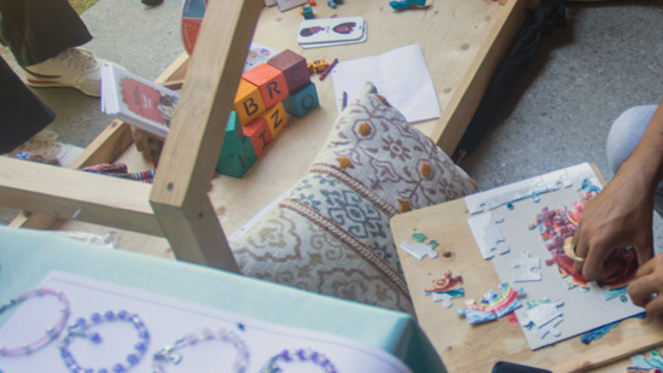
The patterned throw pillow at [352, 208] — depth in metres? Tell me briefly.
Somewhere near 1.33 meters.

